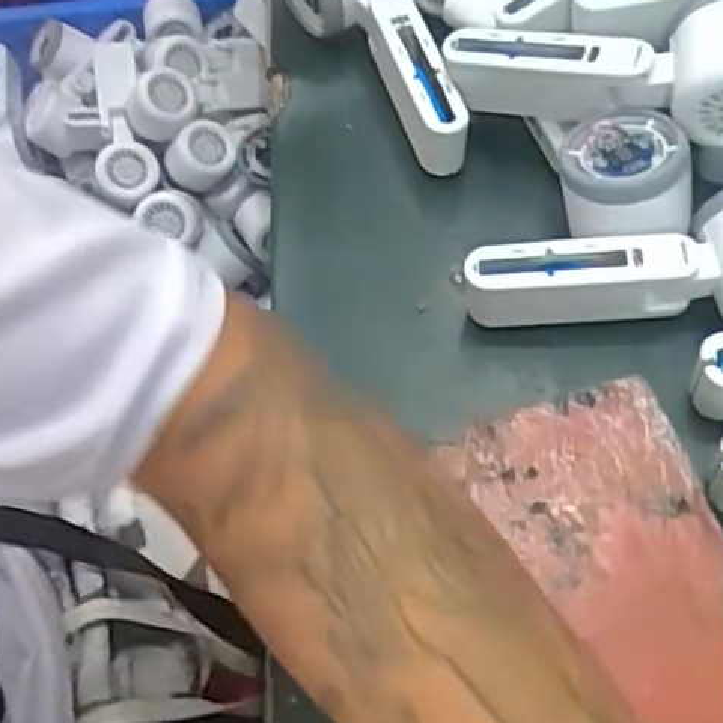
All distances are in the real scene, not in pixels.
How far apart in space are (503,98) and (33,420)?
0.291m

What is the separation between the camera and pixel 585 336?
0.433 metres

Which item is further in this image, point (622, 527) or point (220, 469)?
point (622, 527)

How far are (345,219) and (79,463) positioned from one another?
0.848ft

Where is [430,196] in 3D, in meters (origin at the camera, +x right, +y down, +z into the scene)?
(0.036, -0.086, 0.478)

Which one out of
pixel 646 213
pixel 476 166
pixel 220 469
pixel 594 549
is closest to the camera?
pixel 220 469

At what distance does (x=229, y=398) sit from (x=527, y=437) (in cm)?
14.0

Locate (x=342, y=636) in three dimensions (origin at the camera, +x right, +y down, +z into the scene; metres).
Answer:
(-0.005, 0.076, 0.264)

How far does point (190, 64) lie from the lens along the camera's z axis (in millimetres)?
897

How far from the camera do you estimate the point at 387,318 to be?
18.28 inches

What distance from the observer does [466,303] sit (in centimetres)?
44.3

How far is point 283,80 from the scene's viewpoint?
511 millimetres

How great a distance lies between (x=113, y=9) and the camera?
40.19 inches

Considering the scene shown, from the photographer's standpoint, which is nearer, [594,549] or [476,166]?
[594,549]

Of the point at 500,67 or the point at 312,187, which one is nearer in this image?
the point at 500,67

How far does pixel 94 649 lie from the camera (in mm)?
507

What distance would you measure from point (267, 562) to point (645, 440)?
0.172 m

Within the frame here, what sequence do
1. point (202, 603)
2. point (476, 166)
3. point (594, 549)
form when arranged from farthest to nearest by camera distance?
point (202, 603) > point (476, 166) > point (594, 549)

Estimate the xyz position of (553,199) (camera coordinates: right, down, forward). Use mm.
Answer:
(97, -82, 460)

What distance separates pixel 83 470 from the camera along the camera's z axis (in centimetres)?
27.7

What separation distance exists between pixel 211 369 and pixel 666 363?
0.771 feet

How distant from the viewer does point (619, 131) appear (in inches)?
16.62

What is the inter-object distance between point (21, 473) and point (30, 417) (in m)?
0.026
